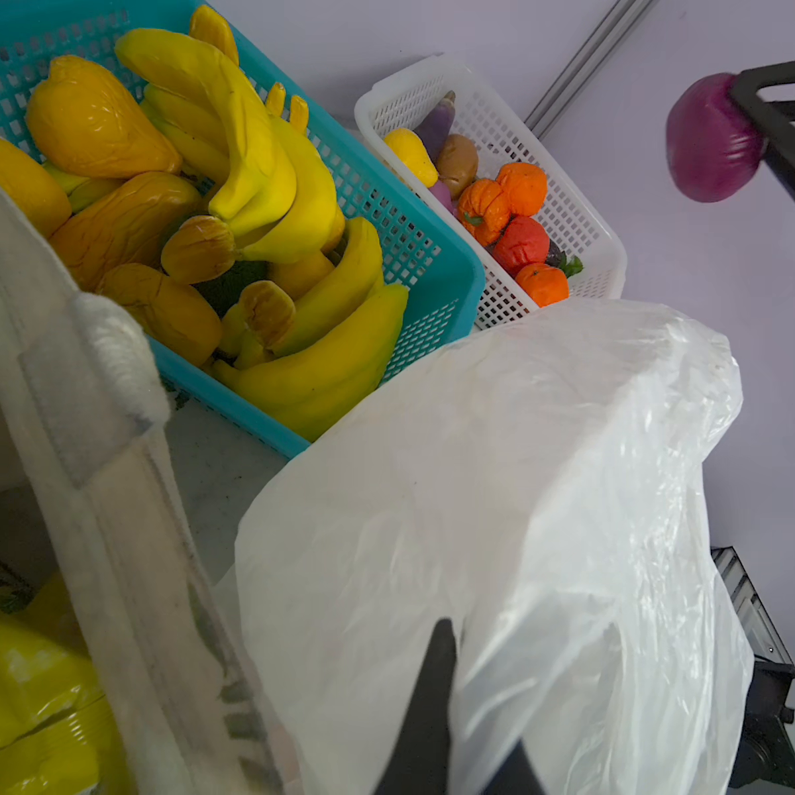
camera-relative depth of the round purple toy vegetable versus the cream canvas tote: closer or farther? Farther.
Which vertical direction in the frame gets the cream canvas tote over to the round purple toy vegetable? Up.
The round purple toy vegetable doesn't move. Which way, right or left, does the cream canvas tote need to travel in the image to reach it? Right.
